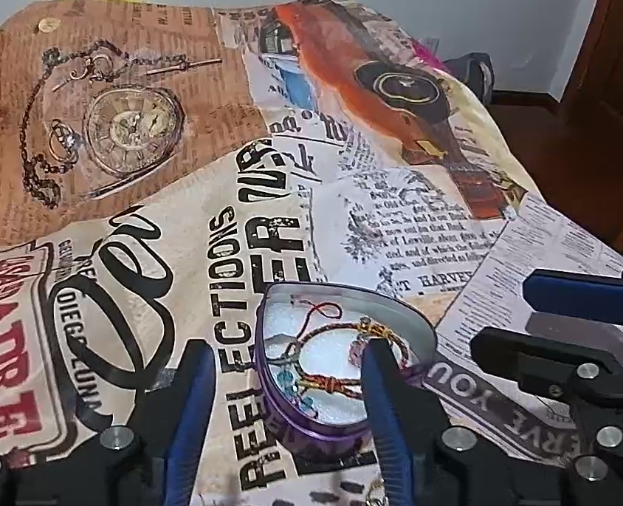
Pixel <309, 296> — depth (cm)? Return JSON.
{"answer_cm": 27}
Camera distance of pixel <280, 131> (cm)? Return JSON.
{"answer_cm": 45}
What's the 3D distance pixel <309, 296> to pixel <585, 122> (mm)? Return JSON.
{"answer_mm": 2149}
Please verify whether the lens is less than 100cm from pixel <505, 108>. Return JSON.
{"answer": false}
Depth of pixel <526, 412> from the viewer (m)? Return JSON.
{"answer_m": 0.24}
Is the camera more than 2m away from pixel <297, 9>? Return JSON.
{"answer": false}
